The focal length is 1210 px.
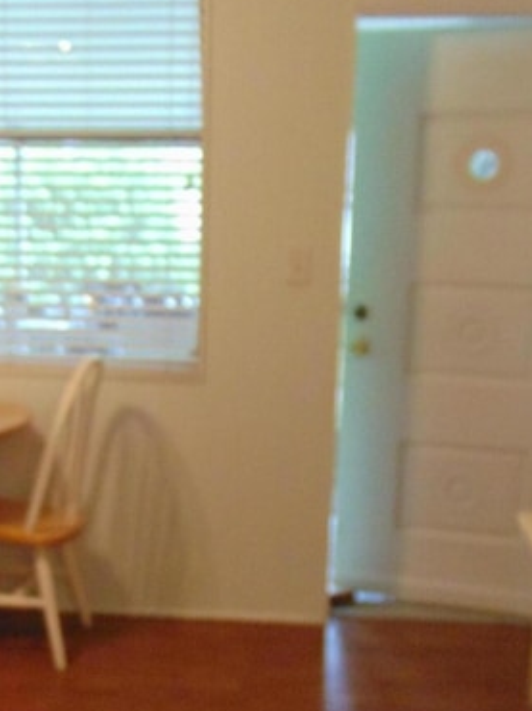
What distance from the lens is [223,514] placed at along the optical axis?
3909 millimetres

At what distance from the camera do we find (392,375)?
163 inches

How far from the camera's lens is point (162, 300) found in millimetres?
3887

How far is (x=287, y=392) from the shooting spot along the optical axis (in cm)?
386

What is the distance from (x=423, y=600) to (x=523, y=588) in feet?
1.09

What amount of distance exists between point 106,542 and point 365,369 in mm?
1048

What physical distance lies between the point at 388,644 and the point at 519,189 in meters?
1.49

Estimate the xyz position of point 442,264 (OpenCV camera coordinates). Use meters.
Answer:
(0.57, -0.29, 4.06)

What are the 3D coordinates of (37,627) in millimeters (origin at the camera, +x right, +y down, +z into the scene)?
(-738, 877, 3803)

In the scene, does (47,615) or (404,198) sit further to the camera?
(404,198)

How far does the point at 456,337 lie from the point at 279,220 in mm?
734

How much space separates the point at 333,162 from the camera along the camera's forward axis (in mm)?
3782

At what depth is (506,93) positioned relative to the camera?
13.0 ft

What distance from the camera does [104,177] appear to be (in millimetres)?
3867

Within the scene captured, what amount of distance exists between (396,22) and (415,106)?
0.93 ft

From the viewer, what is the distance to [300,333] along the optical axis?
384 centimetres

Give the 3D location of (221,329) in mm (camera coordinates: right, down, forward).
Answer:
(-141, -78, 3852)

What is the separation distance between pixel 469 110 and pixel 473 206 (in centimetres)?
29

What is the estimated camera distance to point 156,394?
388 cm
